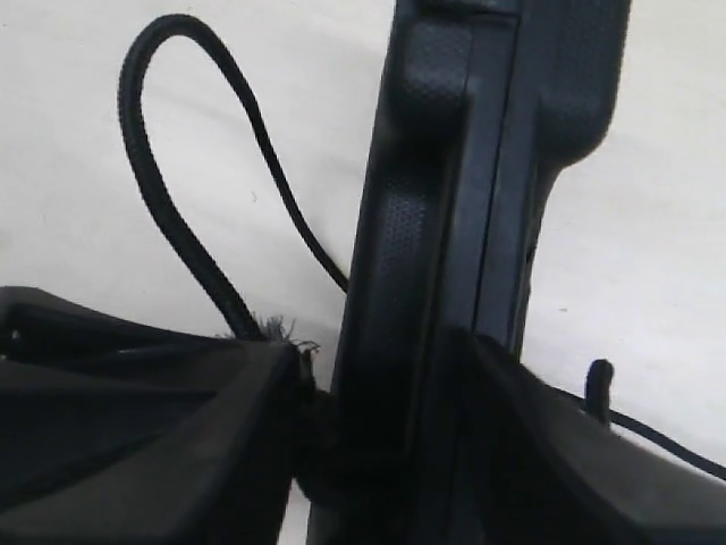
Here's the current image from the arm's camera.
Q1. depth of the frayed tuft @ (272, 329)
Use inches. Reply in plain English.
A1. The frayed tuft @ (272, 329) sits 14.1 inches from the camera.

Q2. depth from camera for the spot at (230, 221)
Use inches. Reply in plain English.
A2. The camera sees the spot at (230, 221) at a depth of 14.5 inches.

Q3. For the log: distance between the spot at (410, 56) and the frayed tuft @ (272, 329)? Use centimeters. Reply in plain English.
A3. As the crow flies, the spot at (410, 56) to the frayed tuft @ (272, 329) is 25.3 centimeters.

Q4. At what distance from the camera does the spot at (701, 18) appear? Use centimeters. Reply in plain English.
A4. The spot at (701, 18) sits 35.6 centimeters from the camera.

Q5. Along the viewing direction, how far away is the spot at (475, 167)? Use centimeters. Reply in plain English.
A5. The distance between the lens and the spot at (475, 167) is 12.8 centimeters.

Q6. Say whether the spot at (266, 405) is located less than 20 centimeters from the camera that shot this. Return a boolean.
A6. True

